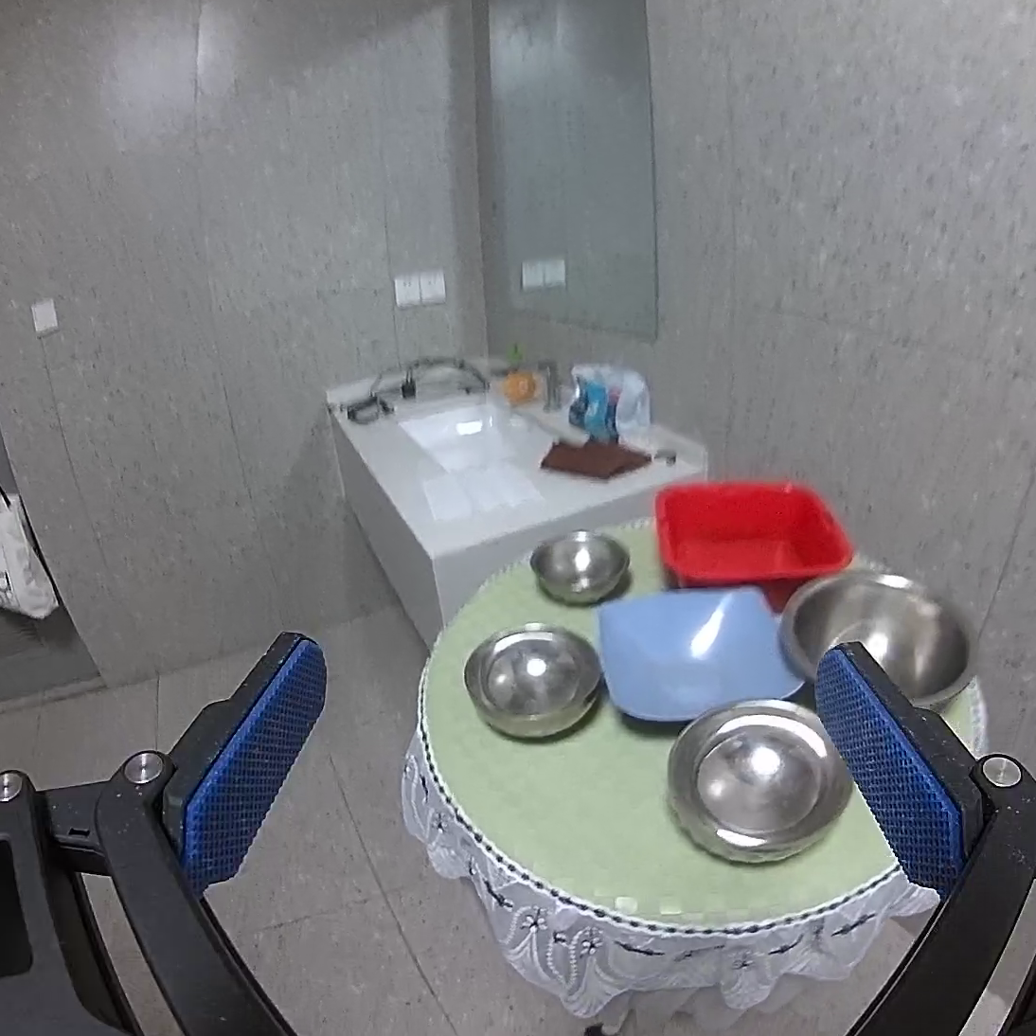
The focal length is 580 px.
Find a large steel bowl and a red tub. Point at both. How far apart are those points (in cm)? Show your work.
Large steel bowl: pixel (531, 681), depth: about 51.3 cm
Red tub: pixel (774, 536), depth: about 77.0 cm
Difference in the image plane: about 33.8 cm
Depth difference = 77.0 - 51.3 = 25.7 cm
Distance = sqrt(difference in the image plane^2 + depth difference^2) = sqrt(33.8^2 + 25.7^2) = 42.5 cm
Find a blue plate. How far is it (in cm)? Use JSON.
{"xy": [679, 655], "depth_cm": 53.6}
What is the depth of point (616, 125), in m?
1.154
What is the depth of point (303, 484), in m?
1.886
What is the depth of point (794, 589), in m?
0.597
